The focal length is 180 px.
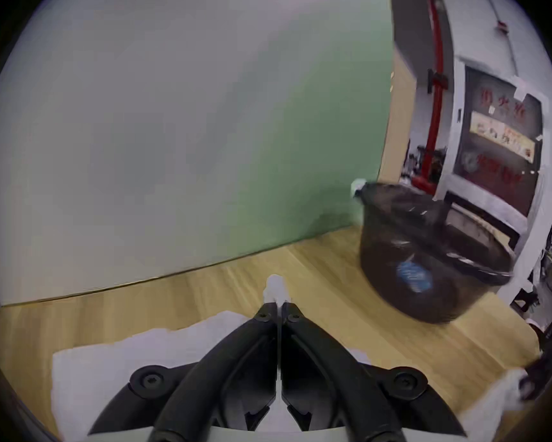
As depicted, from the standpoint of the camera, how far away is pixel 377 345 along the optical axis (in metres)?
0.201

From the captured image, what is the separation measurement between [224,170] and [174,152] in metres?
0.086

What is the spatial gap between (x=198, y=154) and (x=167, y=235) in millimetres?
139

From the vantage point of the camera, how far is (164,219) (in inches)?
10.01

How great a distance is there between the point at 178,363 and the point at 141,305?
11.6 cm

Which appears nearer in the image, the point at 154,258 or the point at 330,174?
the point at 154,258

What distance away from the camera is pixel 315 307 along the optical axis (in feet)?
0.889

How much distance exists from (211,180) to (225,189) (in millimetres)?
30

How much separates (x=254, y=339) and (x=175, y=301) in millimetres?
243

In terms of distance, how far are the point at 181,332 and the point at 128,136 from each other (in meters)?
0.277

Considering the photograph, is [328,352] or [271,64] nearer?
[328,352]

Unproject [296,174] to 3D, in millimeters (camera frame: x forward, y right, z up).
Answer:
(361, 41, 94)

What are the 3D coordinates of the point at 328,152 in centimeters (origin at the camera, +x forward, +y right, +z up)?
(38.4, 11.8, 15.4)

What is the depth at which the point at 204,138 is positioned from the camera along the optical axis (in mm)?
242

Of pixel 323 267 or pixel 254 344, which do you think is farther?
pixel 323 267

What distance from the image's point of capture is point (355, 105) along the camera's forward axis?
0.369 m

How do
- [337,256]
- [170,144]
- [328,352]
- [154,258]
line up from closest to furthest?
[328,352], [170,144], [154,258], [337,256]

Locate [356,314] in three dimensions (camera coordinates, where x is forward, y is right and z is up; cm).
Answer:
(25.8, 13.3, -15.4)

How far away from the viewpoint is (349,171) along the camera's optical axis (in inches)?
17.65

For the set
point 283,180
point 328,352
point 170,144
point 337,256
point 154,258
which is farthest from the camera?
point 337,256

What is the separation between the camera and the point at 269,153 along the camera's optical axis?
310 mm

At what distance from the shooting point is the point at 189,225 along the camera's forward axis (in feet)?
0.925

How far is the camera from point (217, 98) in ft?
0.732
